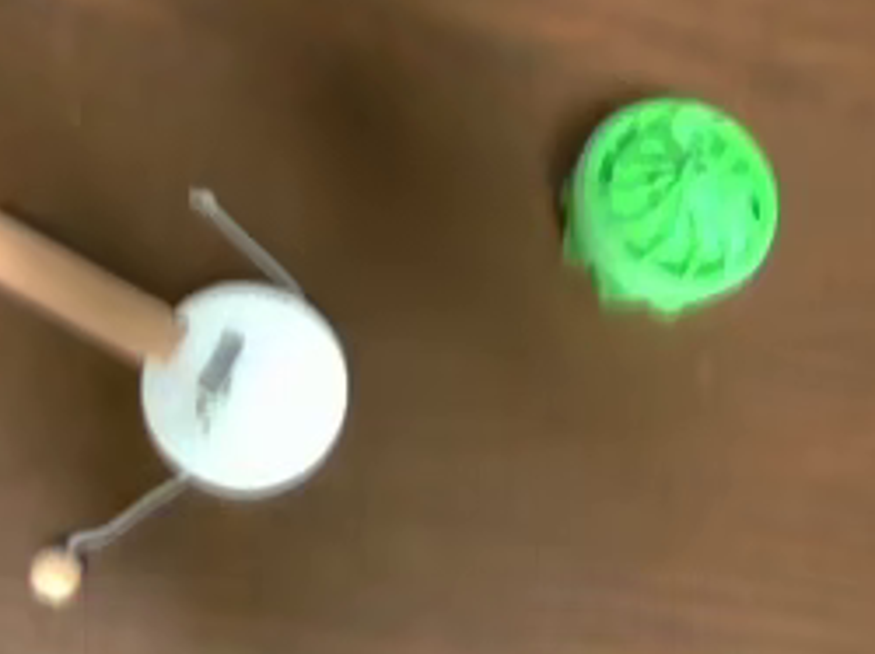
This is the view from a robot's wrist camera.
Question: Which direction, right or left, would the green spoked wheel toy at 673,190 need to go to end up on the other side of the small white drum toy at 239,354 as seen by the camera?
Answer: left

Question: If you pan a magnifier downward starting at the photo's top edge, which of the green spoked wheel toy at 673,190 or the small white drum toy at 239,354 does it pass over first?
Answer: the green spoked wheel toy

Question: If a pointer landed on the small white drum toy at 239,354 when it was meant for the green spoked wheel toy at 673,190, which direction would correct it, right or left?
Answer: right

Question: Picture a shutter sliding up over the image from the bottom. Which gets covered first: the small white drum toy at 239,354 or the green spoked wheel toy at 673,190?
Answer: the small white drum toy

